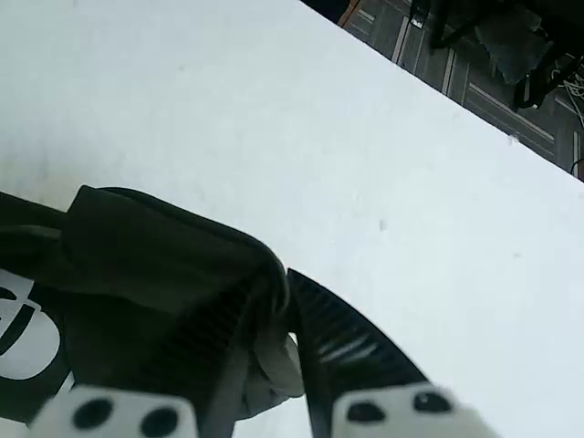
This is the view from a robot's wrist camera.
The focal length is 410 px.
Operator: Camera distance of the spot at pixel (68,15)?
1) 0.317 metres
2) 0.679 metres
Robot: 1
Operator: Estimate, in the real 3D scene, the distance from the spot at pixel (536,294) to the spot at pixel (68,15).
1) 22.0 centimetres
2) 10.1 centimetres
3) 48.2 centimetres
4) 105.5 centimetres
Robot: 3
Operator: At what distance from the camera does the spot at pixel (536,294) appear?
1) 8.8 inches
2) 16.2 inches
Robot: 2
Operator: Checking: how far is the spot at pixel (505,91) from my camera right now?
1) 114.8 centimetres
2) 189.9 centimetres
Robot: 2
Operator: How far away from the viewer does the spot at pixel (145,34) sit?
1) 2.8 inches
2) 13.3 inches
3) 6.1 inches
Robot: 2
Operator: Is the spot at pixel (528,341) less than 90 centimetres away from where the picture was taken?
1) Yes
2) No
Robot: 1
